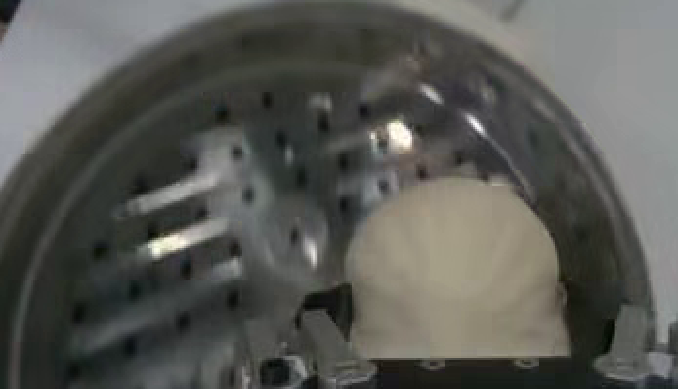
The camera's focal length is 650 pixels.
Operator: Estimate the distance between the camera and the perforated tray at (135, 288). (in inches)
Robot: 13.0 in
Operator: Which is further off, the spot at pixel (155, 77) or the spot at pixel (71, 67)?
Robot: The spot at pixel (71, 67)
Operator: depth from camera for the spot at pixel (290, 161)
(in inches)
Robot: 13.8 in
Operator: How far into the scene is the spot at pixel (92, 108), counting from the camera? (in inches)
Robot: 11.1 in
